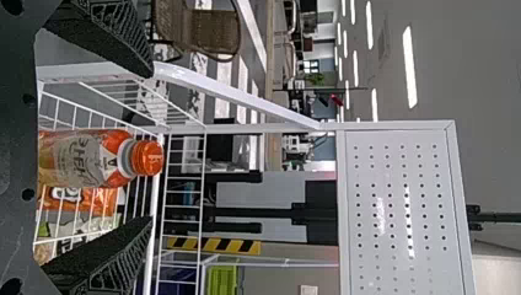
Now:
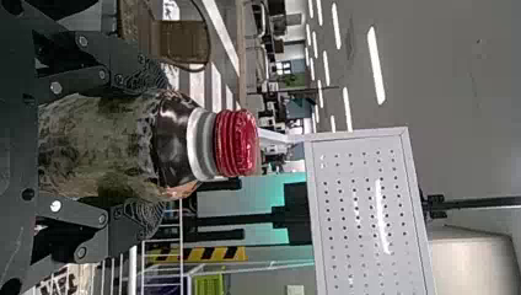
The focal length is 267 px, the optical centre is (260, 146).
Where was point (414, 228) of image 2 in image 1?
[455, 231]
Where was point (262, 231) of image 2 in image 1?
[280, 227]
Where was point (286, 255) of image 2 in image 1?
[303, 253]
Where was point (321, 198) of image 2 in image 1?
[351, 191]
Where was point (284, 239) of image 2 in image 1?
[302, 236]
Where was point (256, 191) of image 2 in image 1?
[276, 185]
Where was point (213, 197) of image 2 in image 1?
[232, 188]
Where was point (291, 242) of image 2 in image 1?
[309, 241]
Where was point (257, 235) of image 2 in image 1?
[274, 230]
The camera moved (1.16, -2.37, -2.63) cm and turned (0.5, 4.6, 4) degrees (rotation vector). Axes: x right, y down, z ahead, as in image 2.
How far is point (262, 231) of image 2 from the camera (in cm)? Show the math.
In image 1: (280, 227)
Lens distortion: small
With the camera's turn undone = (280, 227) rotated by (-0.5, -4.6, -4) degrees = (264, 228)
Shift in y = 228 - 231 = -3 px, too small to triangulate
Depth by eye ≈ 206.2 cm
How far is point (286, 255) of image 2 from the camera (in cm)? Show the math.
In image 1: (303, 253)
Lens distortion: small
With the camera's turn undone = (303, 253) rotated by (-0.5, -4.6, -4) degrees = (289, 252)
Shift in x = 289 - 286 = 3 px, too small to triangulate
Depth by eye ≈ 203.6 cm
